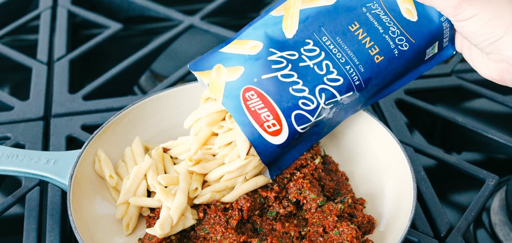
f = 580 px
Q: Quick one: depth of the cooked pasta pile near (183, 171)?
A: 47.7 centimetres
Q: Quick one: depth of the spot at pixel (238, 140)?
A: 47.7 centimetres
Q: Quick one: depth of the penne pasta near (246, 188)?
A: 47.0 centimetres
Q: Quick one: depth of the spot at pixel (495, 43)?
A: 44.4 centimetres
